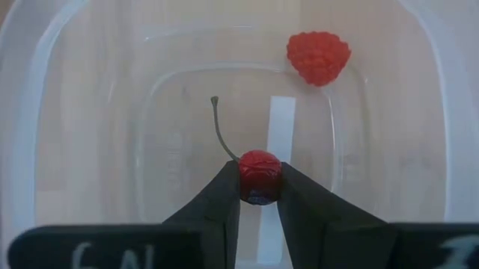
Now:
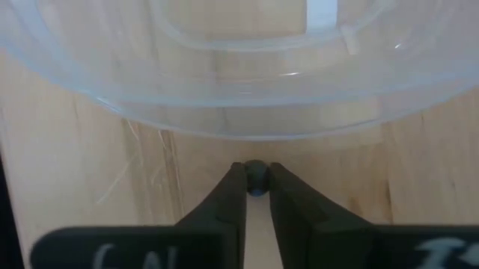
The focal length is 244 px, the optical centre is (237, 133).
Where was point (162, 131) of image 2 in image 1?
out of view
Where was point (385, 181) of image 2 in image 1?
out of view
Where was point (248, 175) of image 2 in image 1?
on the gripper
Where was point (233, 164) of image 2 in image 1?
on the gripper
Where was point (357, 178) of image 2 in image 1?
out of view
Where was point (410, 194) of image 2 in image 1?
out of view
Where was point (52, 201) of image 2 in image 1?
out of view
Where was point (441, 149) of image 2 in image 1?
out of view
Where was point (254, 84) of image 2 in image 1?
out of view
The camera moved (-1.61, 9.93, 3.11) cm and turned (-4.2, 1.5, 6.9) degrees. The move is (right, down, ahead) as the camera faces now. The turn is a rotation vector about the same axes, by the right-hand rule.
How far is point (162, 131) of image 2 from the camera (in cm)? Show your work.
Match in image 1: out of view, so can't triangulate
Depth by eye: about 11.5 cm
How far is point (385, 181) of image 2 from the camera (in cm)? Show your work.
Match in image 1: out of view, so can't triangulate
Depth by eye: about 10.8 cm
